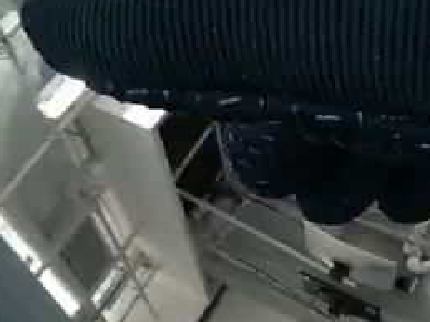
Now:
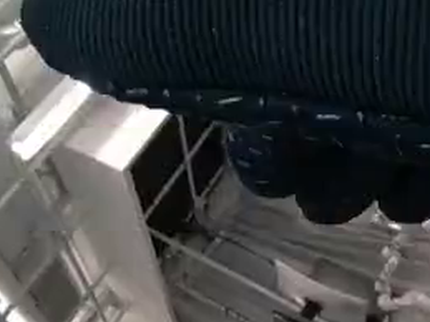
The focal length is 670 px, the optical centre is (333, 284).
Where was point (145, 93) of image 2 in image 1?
on the gripper
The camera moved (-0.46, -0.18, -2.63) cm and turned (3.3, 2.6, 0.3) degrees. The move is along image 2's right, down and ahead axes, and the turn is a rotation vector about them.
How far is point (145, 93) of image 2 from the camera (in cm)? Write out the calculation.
Match in image 1: it moves with the camera, so can't triangulate
Depth ~ 8.7 cm
